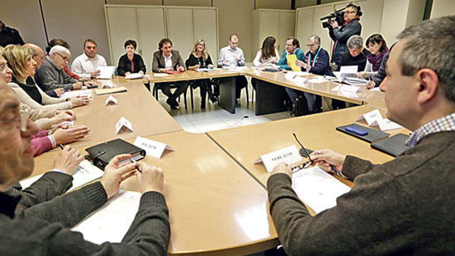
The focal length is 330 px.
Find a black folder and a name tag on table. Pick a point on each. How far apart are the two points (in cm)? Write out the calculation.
Black folder: pixel (112, 151), depth ~ 138.3 cm
Name tag on table: pixel (279, 157), depth ~ 131.3 cm
Difference in the image plane ~ 68.9 cm
Depth difference = 138.3 - 131.3 = 7.0 cm
Total distance = sqrt(difference in the image plane**2 + depth difference**2) = sqrt(68.9**2 + 7.0**2) = 69.3 cm
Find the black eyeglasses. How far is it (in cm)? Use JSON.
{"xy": [303, 164], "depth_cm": 129.2}
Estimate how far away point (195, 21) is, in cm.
610.4
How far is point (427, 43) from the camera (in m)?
0.807
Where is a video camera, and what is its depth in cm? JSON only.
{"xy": [337, 17], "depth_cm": 423.9}
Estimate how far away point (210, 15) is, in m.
6.180
